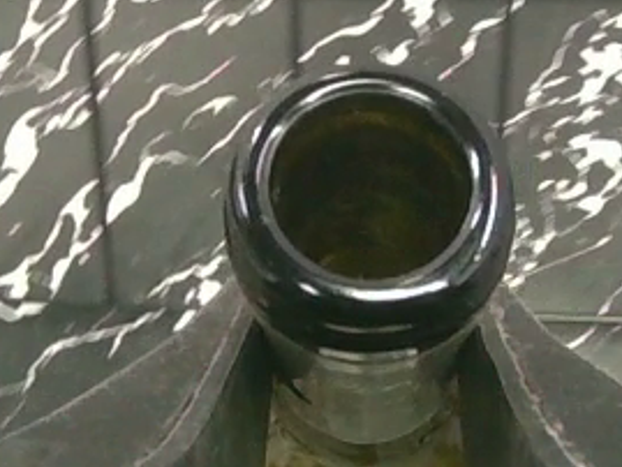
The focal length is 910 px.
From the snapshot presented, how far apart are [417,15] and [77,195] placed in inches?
7.91

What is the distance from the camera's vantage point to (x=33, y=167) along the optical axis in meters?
0.468

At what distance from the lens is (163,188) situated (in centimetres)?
45.9

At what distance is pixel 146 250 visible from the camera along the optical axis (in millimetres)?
448

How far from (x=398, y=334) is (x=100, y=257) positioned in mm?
371

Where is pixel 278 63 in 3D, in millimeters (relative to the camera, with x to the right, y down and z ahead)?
(-17, -90, 479)

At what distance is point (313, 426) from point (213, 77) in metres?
0.367

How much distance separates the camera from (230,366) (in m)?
0.100

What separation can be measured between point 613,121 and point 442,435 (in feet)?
1.164

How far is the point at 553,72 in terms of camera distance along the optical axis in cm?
46.4

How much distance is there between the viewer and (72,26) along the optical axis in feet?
1.627

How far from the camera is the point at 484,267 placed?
0.310ft

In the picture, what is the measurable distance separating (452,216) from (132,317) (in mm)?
349

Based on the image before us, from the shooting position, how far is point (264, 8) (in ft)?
1.613

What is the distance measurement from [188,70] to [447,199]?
39.4 centimetres

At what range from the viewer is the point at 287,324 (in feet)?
0.319

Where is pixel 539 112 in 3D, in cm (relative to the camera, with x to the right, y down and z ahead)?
(11.8, -6.3, 45.8)

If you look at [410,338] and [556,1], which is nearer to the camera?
[410,338]

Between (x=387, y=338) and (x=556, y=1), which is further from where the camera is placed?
(x=556, y=1)

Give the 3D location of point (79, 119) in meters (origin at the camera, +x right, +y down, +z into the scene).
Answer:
(-0.119, -0.060, 0.476)
